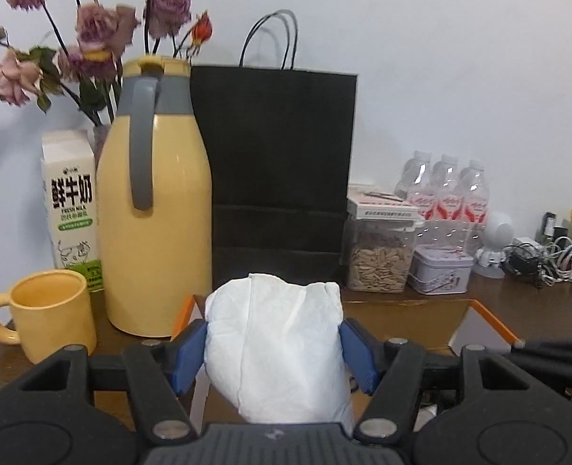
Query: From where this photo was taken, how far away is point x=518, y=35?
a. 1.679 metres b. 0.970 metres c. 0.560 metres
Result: c. 0.560 metres
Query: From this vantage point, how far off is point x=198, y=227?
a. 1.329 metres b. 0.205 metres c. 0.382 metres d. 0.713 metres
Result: c. 0.382 metres
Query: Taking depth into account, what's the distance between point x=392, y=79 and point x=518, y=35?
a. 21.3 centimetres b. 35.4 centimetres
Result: b. 35.4 centimetres
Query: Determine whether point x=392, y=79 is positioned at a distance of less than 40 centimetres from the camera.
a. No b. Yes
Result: a. No
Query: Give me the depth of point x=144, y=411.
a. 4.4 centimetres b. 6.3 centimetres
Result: b. 6.3 centimetres
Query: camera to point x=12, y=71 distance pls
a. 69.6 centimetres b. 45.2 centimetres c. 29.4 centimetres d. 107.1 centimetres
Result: c. 29.4 centimetres
